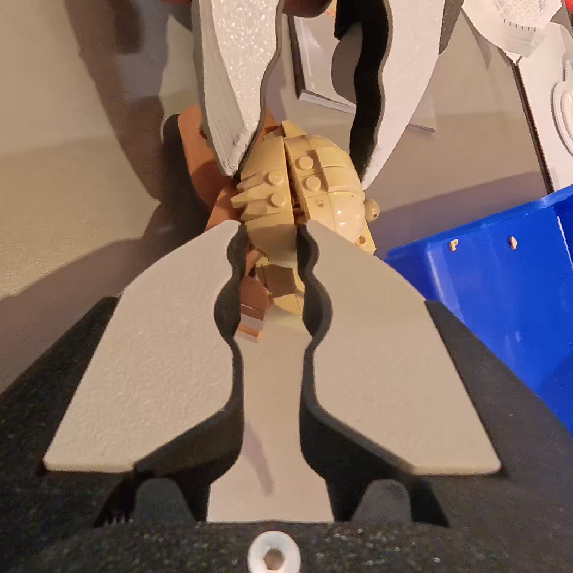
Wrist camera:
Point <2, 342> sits 15.1 cm from the camera.
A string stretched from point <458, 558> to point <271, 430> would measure 16.5 cm.
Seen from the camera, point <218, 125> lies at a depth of 13.9 cm.
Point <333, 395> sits 7.6 cm from the camera.
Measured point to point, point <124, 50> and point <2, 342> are 13.3 cm apart.
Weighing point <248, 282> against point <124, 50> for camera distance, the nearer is point <248, 282>.
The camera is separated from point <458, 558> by 5.3 cm.
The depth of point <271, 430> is 21.2 cm.
